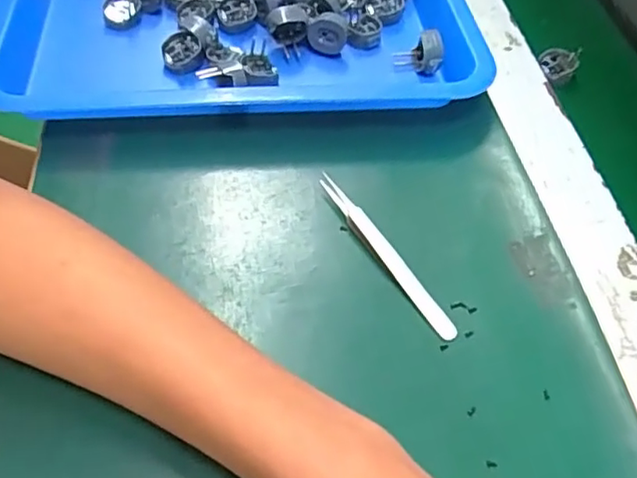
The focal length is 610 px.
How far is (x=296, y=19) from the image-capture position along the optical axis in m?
0.42

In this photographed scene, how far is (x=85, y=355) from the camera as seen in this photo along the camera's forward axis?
0.24 meters

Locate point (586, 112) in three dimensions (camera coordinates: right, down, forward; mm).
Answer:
(196, -94, 460)

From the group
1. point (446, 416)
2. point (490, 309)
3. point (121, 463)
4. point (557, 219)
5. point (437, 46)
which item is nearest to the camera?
point (121, 463)

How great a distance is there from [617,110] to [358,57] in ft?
0.62

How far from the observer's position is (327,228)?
1.130 feet

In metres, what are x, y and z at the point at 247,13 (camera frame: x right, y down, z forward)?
(-0.053, -0.168, 0.438)

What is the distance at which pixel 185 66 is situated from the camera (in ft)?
1.32

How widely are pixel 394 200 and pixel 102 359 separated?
202 mm

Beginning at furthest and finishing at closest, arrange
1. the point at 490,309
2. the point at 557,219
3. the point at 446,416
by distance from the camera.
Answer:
the point at 557,219 → the point at 490,309 → the point at 446,416

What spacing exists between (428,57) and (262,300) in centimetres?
21.5

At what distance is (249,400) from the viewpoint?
223 mm

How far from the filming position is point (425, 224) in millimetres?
361

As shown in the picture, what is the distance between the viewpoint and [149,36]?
42.9 centimetres

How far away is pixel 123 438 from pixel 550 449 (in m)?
0.18

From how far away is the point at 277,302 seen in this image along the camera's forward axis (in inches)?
12.47

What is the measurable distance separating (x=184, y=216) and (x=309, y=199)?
2.87 inches

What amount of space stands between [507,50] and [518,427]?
0.948ft

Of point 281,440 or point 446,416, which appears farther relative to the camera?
point 446,416

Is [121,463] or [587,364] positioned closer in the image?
[121,463]

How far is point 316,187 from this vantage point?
361mm

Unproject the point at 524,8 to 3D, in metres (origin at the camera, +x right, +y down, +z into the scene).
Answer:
(0.243, -0.273, 0.724)
